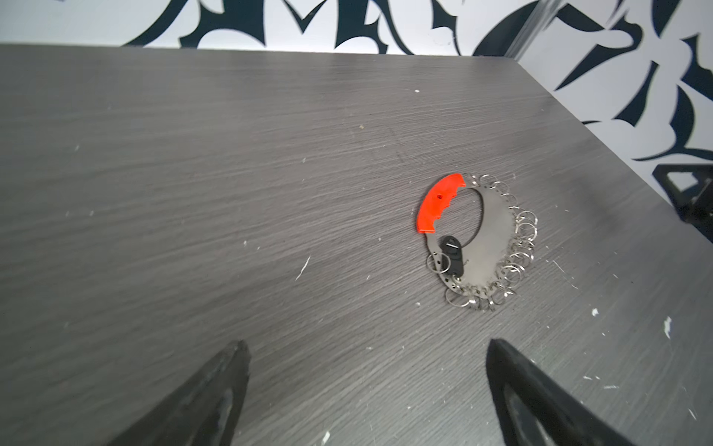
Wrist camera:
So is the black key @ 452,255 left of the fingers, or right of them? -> right
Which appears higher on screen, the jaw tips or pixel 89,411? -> the jaw tips
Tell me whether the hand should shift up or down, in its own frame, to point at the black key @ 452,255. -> down
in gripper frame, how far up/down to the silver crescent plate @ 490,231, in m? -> down: 0.073 m
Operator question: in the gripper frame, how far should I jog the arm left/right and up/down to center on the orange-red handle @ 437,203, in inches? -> right: 3.7 in, down: 1.6 in
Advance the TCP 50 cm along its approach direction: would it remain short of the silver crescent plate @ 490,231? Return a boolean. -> false
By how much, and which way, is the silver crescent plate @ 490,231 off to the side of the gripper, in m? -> right: 0.161 m
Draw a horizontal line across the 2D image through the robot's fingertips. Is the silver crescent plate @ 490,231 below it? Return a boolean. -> false
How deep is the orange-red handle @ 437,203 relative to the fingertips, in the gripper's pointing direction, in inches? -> ~8.7 in
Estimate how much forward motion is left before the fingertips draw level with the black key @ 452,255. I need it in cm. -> ~16.7 cm
